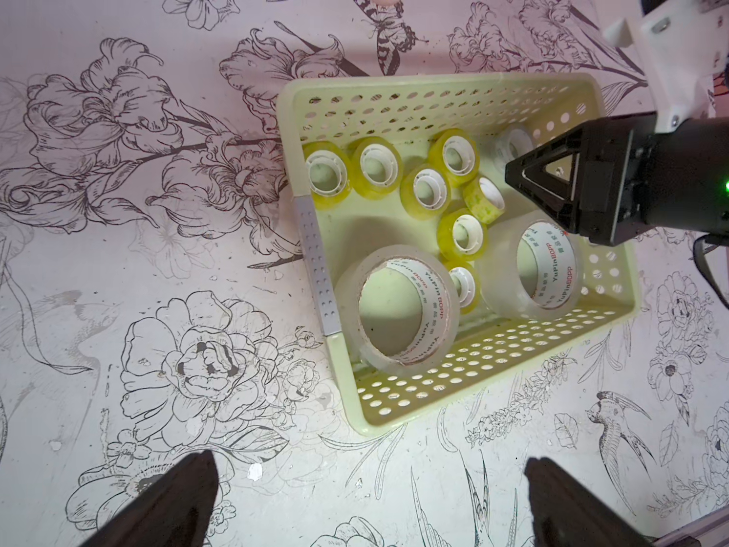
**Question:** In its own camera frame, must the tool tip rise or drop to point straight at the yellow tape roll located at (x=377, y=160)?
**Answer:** up

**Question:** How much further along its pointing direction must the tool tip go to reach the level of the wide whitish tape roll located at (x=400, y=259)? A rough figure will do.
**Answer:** 0.18 m

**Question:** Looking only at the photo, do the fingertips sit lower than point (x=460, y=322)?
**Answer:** yes

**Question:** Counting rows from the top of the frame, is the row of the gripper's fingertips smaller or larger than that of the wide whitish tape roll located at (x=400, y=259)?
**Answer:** larger

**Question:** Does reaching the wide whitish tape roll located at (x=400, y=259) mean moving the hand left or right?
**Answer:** right

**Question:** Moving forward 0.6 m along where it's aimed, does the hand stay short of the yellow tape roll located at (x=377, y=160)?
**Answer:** no

